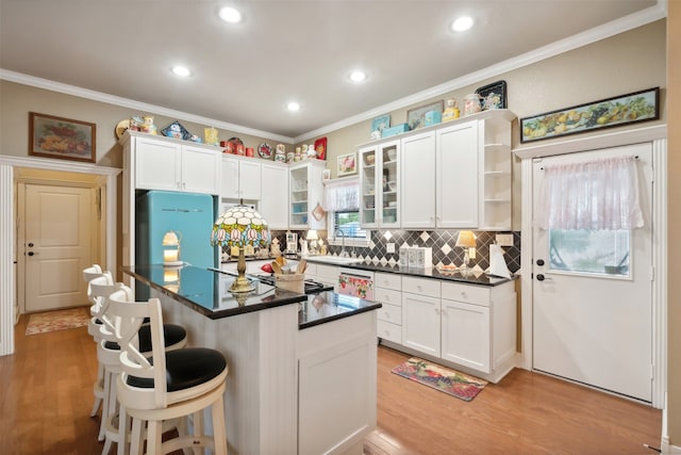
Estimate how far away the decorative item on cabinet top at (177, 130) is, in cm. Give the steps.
Edge pixels: (160, 130), (191, 136)
Physical span ≈ 40.4 cm
Span in pixels = √((191 − 160)² + (136 − 130)²) = 32 px
Focal length ≈ 310 px
Depth = focal length × physical span ÷ span in pixels = 310 × 40.4 ÷ 32 = 391.4 cm
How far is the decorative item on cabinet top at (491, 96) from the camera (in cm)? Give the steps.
Edge pixels: (475, 92), (507, 92)
Physical span ≈ 31.8 cm
Span in pixels = 507 − 475 = 32 px
Depth = focal length × physical span ÷ span in pixels = 310 × 31.8 ÷ 32 = 308.1 cm
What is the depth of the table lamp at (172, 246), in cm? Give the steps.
Edge pixels: (171, 230), (173, 266)
Physical span ≈ 32.9 cm
Span in pixels = √((173 − 171)² + (266 − 230)²) = 36 px
Depth = focal length × physical span ÷ span in pixels = 310 × 32.9 ÷ 36 = 283.3 cm
